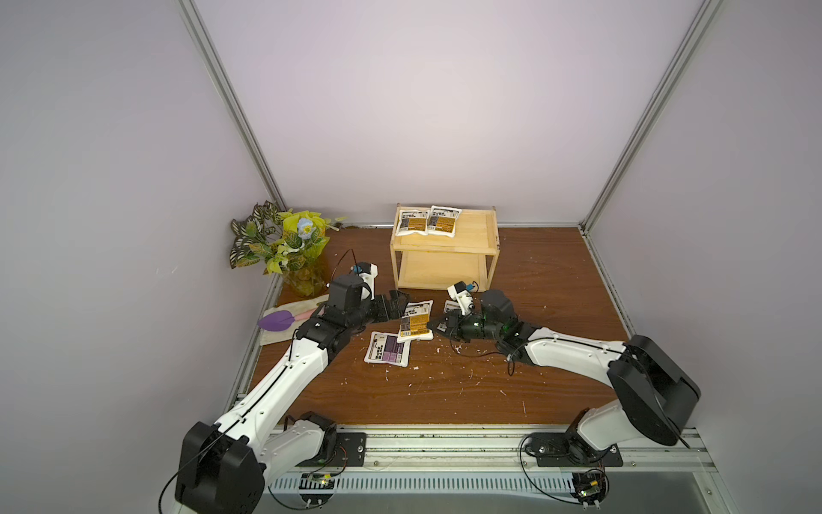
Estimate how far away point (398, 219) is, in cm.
95.1
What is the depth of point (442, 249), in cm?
88.9
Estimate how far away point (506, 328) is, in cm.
67.2
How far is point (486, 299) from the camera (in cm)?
68.0
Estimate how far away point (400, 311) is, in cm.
72.1
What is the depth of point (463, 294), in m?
0.789
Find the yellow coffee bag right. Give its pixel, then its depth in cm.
(411, 221), 93.6 cm
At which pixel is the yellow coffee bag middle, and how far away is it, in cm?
(442, 220), 93.0 cm
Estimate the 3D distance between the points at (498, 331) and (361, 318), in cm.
30.9
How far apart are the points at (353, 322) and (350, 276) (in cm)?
9.7
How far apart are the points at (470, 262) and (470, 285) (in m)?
0.302
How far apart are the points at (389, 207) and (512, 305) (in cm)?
50.7
